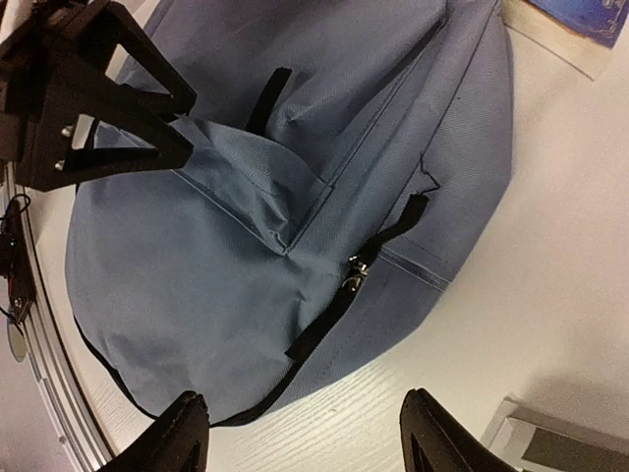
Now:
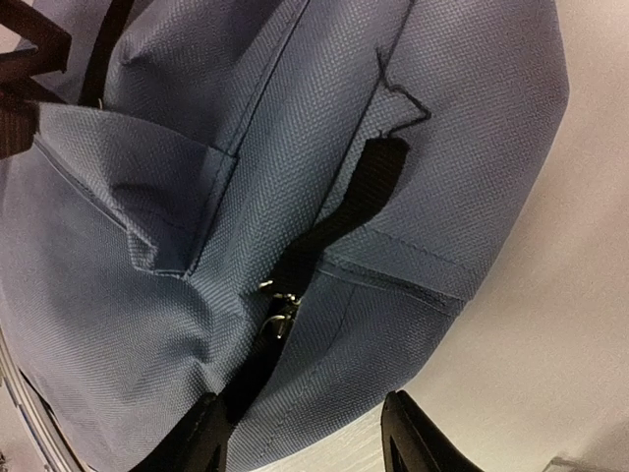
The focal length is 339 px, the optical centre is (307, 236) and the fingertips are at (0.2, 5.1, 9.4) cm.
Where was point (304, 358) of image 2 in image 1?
[359, 308]
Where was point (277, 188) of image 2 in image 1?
[361, 208]
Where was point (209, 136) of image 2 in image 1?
[318, 172]
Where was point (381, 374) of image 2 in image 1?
[399, 324]
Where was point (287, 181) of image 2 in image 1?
[367, 206]
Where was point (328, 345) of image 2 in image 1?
[374, 301]
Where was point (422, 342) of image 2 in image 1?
[423, 304]
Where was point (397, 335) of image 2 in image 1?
[411, 300]
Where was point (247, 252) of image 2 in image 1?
[341, 239]
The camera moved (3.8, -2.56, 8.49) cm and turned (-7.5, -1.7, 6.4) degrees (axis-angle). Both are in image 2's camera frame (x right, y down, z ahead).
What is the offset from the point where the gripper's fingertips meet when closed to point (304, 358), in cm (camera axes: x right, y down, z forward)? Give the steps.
In image 1: (359, 308)
Lens distortion: small
Corrected for the turn = (359, 308) rotated by (7.5, 1.7, -6.4) degrees = (373, 256)
Disparity in y = 256 - 358 = -102 px
Pixels from centre = 256 - 236 = 20 px
Depth = (focal length · move down - pixels from centre · move ahead) / disparity = (339 · (-2.56) - 20 · 8.49) / (-102) = (-867.84 - 169.8) / (-102) = -1037.64 / (-102) = 10.2 cm
Right of the camera = (x - centre x) · depth / focal length = (304 - 307) · 10.2 / 339 = -0.1 cm
Down from the camera = (y - centre y) · depth / focal length = (358 - 236) · 10.2 / 339 = 3.7 cm
From the fingertips = (right, down, depth) - fingertips = (-0.1, 3.7, 10.2) - (0.2, 5.1, 9.4) = (-0.3, -1.4, 0.8) cm
Between the fingers? maybe
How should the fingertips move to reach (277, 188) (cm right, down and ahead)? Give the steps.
In image 1: (361, 208)
Lens distortion: small
Corrected for the turn = (361, 208) rotated by (7.5, 1.7, -6.4) degrees = (367, 156)
Disparity in x = 367 - 277 = 90 px
Pixels from centre = 367 - 307 = 60 px
Depth = (focal length · move right - pixels from centre · move ahead) / disparity = (339 · 3.8 - 60 · 8.49) / 90 = (1288.2 - 509.4) / 90 = 778.8 / 90 = 8.7 cm
Right of the camera = (x - centre x) · depth / focal length = (277 - 307) · 8.7 / 339 = -0.8 cm
Down from the camera = (y - centre y) · depth / focal length = (188 - 236) · 8.7 / 339 = -1.2 cm
From the fingertips = (right, down, depth) - fingertips = (-0.8, -1.2, 8.7) - (0.2, 5.1, 9.4) = (-1.0, -6.3, -0.7) cm
Between the fingers? no
